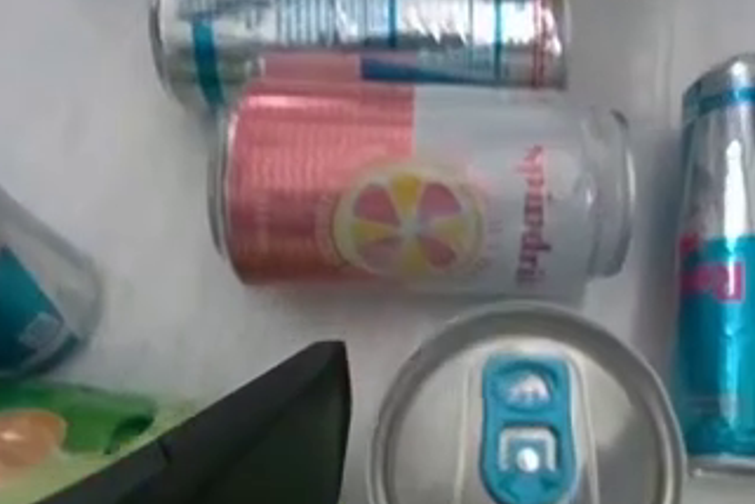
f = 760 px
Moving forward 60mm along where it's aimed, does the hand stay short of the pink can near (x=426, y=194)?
Yes.
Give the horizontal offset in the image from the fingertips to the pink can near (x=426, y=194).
1.1in left.
